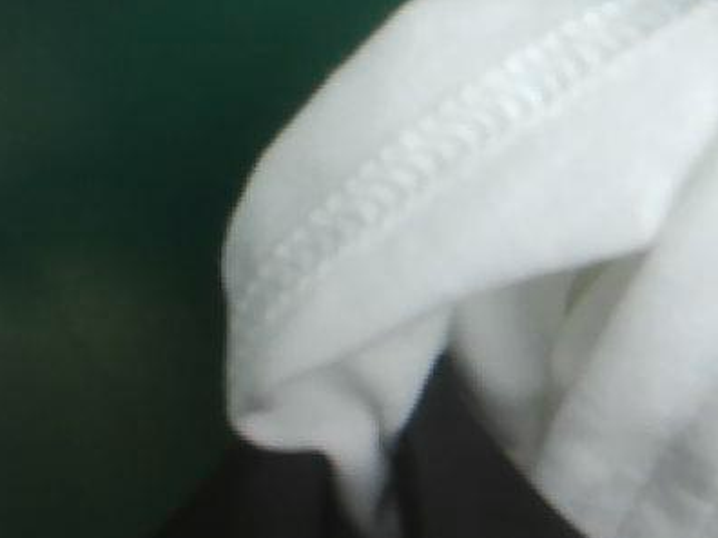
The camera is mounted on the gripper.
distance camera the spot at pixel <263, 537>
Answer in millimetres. 76 millimetres
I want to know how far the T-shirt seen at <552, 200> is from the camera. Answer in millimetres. 84 millimetres
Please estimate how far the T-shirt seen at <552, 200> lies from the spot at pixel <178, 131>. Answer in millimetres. 45 millimetres
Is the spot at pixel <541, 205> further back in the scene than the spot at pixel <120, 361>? No
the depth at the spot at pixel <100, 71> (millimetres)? 101 millimetres
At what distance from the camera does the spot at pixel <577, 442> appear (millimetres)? 97 millimetres
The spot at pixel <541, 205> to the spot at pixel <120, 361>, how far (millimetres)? 61 millimetres
